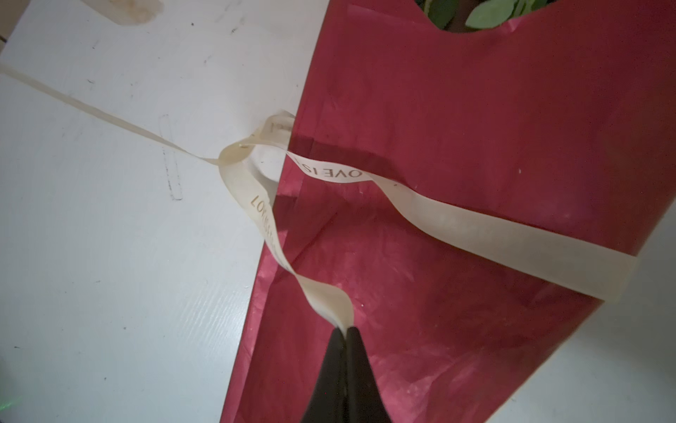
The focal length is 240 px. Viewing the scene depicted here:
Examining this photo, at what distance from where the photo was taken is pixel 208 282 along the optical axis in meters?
0.21

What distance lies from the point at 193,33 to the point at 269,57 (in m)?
0.10

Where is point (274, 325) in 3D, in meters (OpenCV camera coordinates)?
(-0.049, 0.077, 0.164)

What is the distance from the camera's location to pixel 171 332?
0.689ft

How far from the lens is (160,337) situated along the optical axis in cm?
21.1

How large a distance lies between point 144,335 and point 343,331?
0.756ft

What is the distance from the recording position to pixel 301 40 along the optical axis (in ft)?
0.74

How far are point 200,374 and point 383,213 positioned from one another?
201 millimetres

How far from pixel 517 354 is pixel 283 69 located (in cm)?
26.7

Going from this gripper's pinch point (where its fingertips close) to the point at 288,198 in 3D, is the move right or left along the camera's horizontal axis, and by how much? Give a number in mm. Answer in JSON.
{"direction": "left", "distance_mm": 41}

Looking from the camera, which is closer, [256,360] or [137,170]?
[256,360]

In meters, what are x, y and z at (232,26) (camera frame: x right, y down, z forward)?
(-0.116, -0.172, 0.241)

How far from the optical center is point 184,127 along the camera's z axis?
9.24 inches

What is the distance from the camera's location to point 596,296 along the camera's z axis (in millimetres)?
124

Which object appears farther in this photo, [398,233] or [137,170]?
[137,170]

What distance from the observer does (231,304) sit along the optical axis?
0.20 meters

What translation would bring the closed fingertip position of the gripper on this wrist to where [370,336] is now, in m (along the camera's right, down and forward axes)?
(0.017, 0.029, 0.059)

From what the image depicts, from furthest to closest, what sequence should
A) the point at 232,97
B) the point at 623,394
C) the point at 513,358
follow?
the point at 232,97
the point at 623,394
the point at 513,358

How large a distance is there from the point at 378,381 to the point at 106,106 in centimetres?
36.2

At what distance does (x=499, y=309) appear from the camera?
13.9 cm

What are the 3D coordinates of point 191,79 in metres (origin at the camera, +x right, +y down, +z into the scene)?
(-0.158, -0.122, 0.241)

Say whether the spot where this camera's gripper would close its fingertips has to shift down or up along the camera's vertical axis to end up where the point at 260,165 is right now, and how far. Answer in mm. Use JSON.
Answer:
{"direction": "up", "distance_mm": 86}

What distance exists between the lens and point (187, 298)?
21.1 cm

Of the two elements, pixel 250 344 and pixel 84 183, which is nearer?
pixel 250 344

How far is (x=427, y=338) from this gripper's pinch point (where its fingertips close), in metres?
0.08

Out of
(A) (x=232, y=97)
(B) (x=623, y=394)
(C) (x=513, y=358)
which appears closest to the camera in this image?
(C) (x=513, y=358)

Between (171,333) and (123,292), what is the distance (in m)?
0.07
